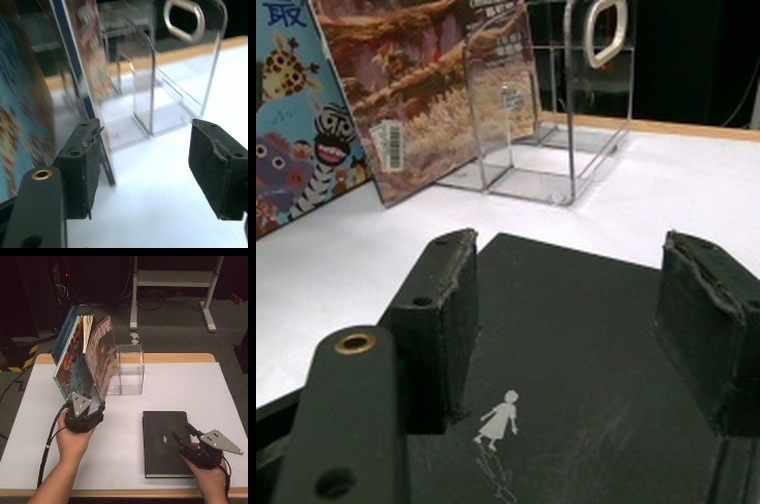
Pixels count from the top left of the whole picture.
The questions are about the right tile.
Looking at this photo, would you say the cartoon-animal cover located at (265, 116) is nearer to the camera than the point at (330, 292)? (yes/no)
No.
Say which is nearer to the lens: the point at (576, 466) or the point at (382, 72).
Of the point at (576, 466) and the point at (382, 72), the shallower in depth is the point at (576, 466).
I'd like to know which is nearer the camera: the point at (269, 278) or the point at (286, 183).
Of the point at (269, 278) and the point at (286, 183), the camera is closer to the point at (269, 278).
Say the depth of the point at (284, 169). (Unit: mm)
From where the picture was taken, the point at (284, 169) is about 370 millimetres away.
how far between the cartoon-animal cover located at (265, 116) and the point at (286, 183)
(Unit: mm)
The Euclidean distance from the cartoon-animal cover located at (265, 116) to the point at (286, 183) measures 52 millimetres.
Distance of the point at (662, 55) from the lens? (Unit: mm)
From where the picture was taken, the point at (662, 55) is about 1613 millimetres away.
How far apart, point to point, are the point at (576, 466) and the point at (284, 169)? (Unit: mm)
A straight line from the point at (576, 466) to the point at (284, 169) would be 329 millimetres long.
